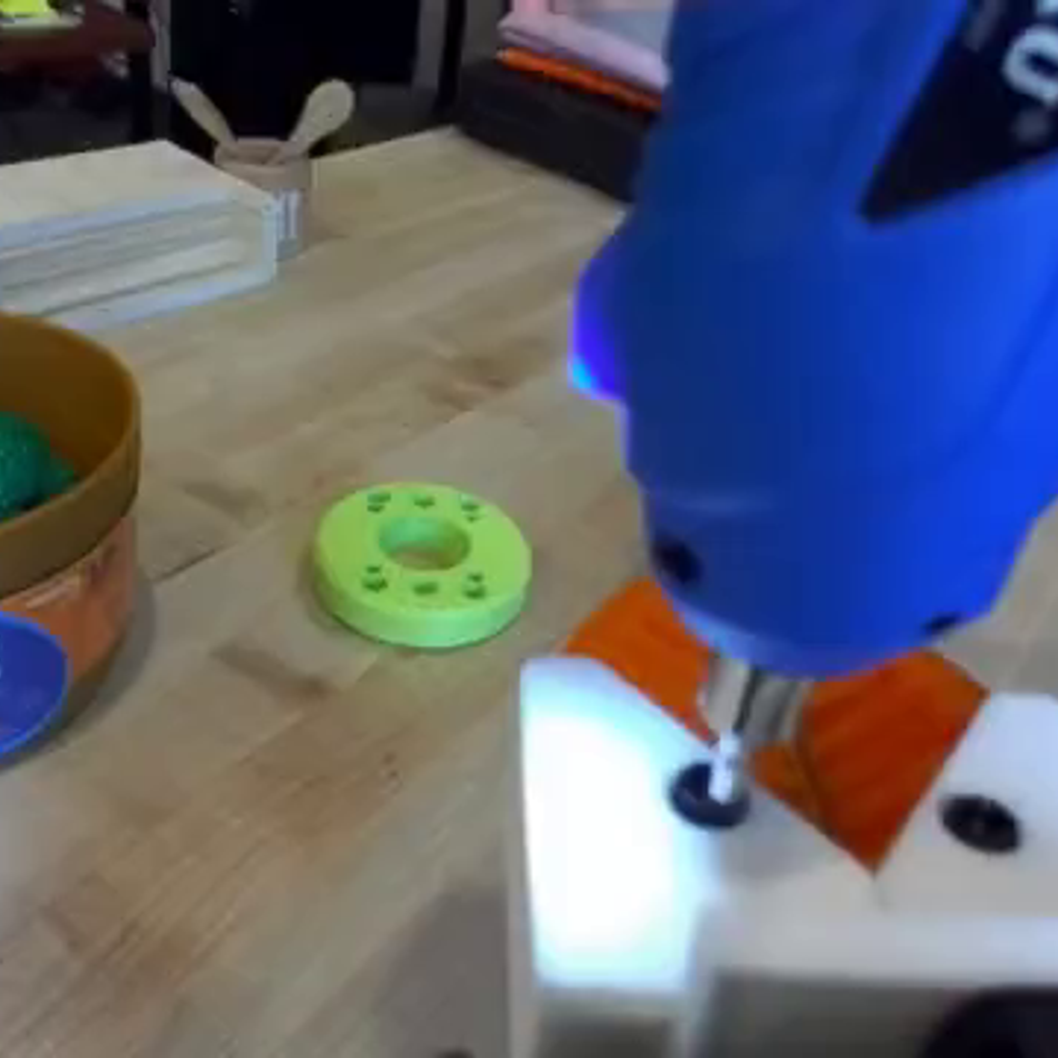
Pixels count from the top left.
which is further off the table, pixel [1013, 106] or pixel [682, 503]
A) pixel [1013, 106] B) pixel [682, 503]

A

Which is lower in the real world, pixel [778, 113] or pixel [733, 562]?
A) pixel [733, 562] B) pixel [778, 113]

A

